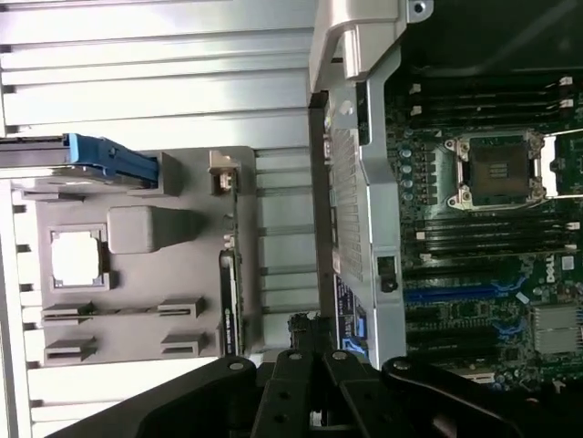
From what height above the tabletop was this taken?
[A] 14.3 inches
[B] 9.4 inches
A
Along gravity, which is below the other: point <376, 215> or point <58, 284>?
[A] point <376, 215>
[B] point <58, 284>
B
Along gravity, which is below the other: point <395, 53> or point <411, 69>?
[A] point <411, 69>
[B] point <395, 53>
A
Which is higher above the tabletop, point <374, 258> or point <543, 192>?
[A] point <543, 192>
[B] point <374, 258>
B
